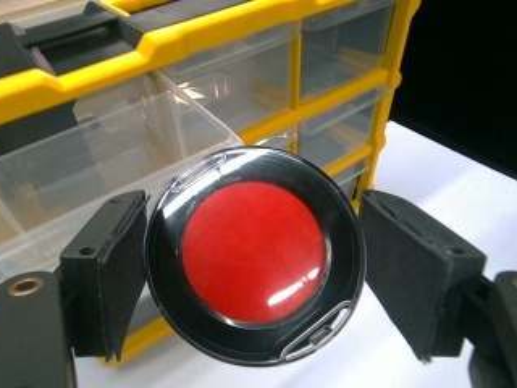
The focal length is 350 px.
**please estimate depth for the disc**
3.1 inches

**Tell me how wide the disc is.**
2.0 inches

